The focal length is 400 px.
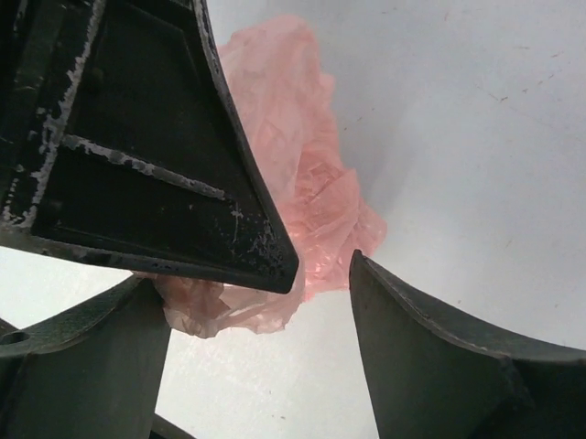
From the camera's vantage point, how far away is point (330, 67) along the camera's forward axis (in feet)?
1.136

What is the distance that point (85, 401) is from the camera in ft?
0.231

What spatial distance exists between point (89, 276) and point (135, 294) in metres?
0.272

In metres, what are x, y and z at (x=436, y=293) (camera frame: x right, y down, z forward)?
(0.124, 0.064, 0.353)

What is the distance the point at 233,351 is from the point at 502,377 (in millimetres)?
311

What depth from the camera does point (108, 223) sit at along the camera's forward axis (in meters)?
0.088

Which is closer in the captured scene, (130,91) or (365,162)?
(130,91)

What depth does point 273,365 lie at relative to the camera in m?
0.343

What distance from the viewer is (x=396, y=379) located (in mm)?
98

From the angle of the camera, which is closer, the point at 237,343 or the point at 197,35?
the point at 197,35

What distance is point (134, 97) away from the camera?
87 mm

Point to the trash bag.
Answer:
[306,183]

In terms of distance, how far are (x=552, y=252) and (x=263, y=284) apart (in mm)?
337

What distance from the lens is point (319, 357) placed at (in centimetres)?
34.6

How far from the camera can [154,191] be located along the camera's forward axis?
0.308 ft

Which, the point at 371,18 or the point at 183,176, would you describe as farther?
the point at 371,18

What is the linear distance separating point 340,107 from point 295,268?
0.818 ft

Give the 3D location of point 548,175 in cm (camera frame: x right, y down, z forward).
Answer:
(22.4, -3.9, 36.0)
